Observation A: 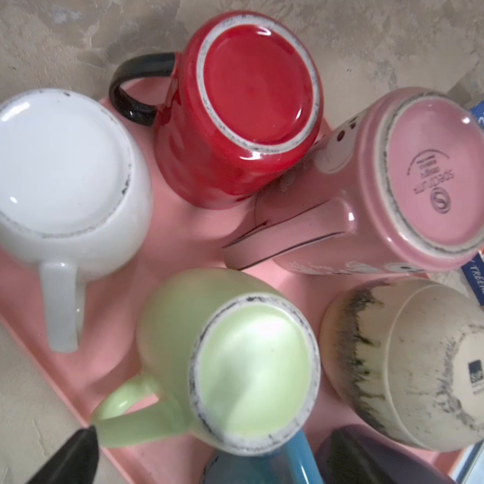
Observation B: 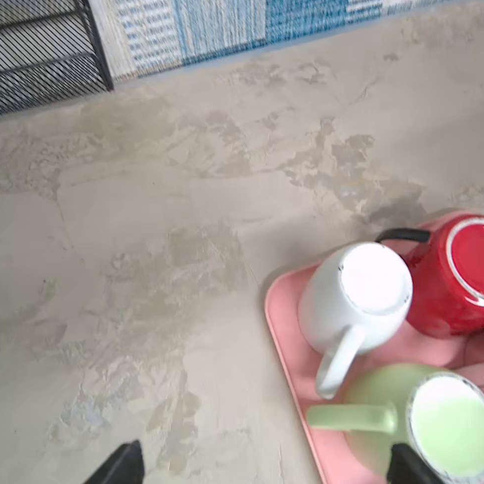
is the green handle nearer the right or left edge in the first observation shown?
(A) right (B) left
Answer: B
